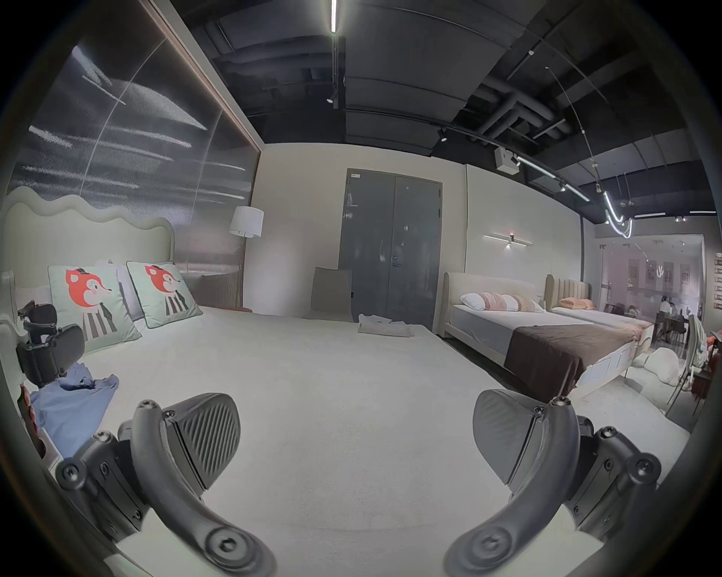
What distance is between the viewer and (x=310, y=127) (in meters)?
2.689

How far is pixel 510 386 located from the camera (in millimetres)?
1359

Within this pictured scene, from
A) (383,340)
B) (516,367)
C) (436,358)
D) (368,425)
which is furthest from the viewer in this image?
(516,367)

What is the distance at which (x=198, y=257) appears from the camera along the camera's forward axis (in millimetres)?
1745

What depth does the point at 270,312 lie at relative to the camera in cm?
282.1

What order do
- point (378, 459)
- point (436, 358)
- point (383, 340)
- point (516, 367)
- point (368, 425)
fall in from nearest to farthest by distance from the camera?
point (378, 459)
point (368, 425)
point (436, 358)
point (383, 340)
point (516, 367)

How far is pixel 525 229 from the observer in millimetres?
3047

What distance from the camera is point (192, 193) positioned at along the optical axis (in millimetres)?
1474

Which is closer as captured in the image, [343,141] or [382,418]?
[382,418]

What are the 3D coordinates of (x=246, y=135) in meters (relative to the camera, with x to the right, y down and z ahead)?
(-1.555, -2.106, 2.135)

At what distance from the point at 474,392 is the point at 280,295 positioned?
2715 millimetres

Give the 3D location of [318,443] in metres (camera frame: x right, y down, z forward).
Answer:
(-0.080, 0.292, 0.332)

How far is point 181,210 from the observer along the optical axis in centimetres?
137.8

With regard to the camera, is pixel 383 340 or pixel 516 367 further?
pixel 516 367

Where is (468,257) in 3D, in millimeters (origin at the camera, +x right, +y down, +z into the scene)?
(1648, -501, 2999)

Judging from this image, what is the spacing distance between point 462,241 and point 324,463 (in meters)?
3.341

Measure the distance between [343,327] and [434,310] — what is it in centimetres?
222.8

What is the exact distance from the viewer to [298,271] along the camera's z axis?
9.315 ft

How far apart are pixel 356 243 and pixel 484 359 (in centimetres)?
217.2

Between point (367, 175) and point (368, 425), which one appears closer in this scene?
point (368, 425)

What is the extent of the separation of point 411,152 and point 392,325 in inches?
114.39

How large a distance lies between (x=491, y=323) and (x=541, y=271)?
2584 mm

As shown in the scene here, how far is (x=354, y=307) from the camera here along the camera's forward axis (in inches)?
117.00
